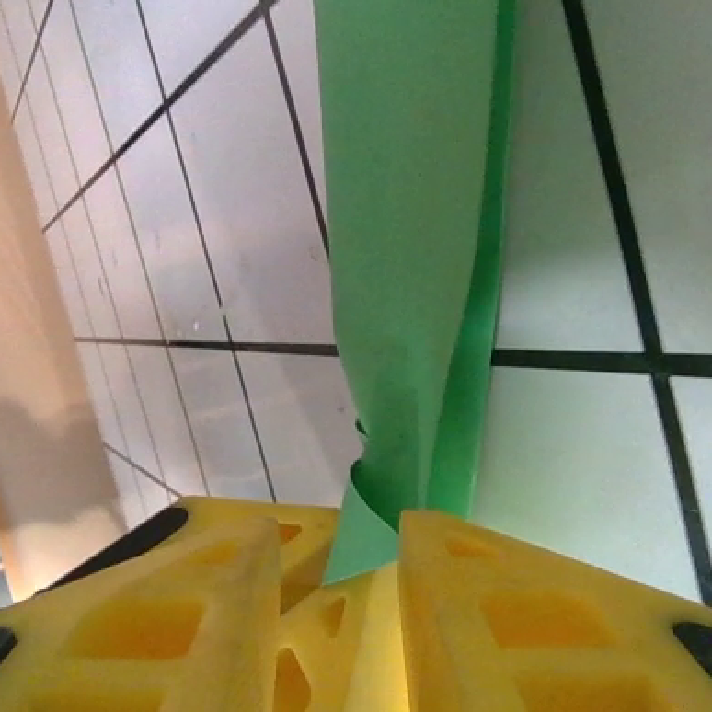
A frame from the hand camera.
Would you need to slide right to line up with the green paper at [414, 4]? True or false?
true
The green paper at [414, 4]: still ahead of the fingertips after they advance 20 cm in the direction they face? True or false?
false
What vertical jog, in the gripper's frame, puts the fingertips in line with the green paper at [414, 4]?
up: 5.8 cm
